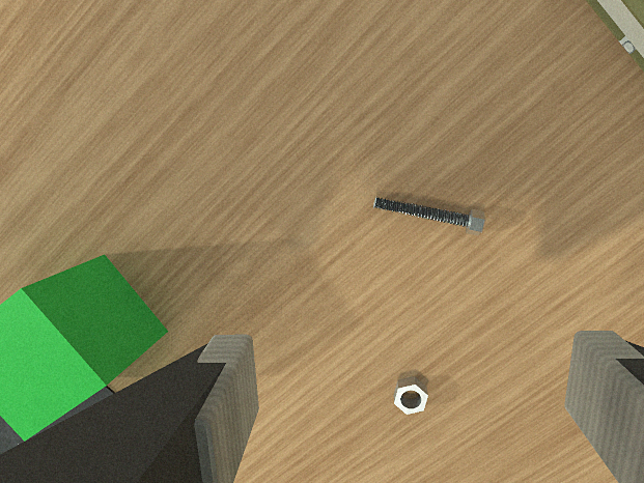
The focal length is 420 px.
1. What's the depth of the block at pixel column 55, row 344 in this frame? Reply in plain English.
Seen from the camera, the block at pixel column 55, row 344 lies at a depth of 4.4 inches.
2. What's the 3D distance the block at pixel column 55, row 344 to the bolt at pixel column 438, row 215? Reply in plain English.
The 3D distance between the block at pixel column 55, row 344 and the bolt at pixel column 438, row 215 comes to 4.1 inches.
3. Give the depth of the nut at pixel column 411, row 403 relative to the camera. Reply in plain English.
The camera is separated from the nut at pixel column 411, row 403 by 5.3 inches.
